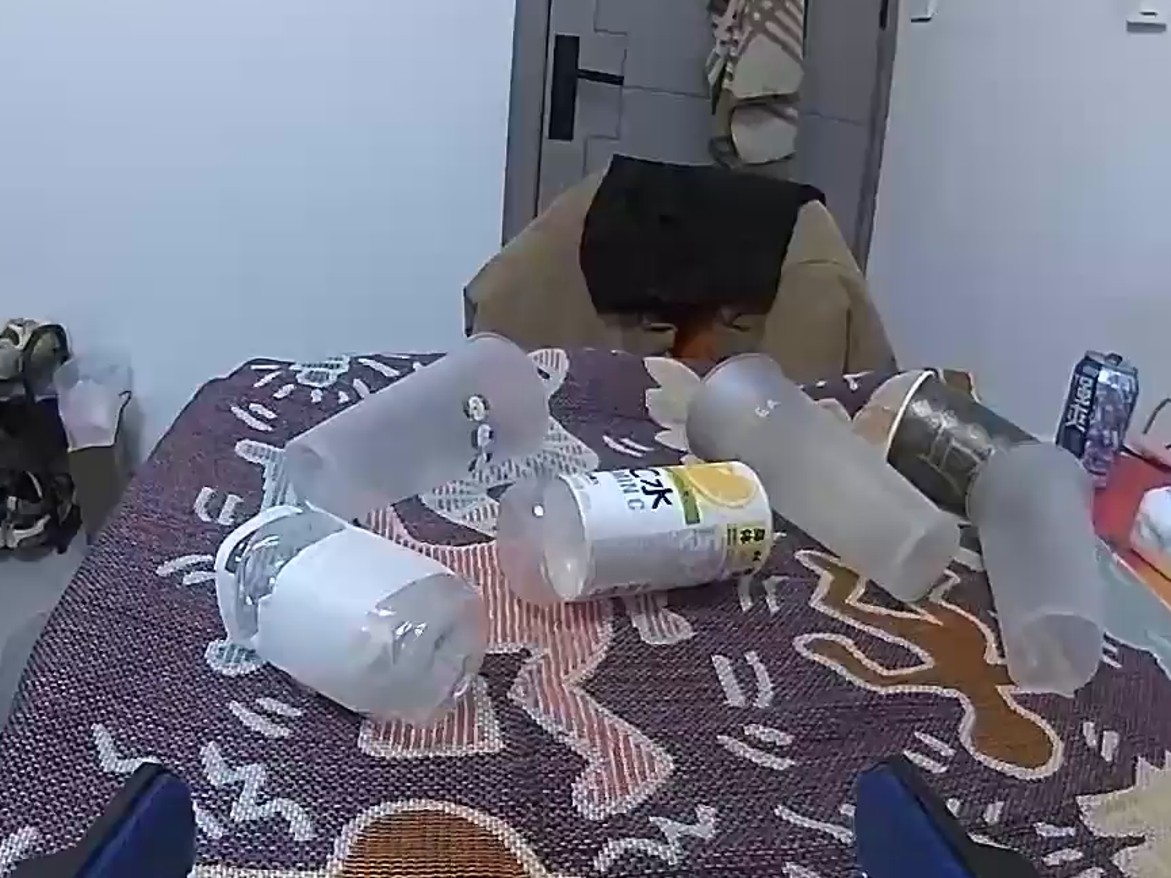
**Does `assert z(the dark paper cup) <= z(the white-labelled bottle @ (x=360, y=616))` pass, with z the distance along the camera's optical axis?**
no

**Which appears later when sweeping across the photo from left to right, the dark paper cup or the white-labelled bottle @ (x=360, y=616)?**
the dark paper cup

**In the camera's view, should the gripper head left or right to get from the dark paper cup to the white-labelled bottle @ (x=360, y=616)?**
left

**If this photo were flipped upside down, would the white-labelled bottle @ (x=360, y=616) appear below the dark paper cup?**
no

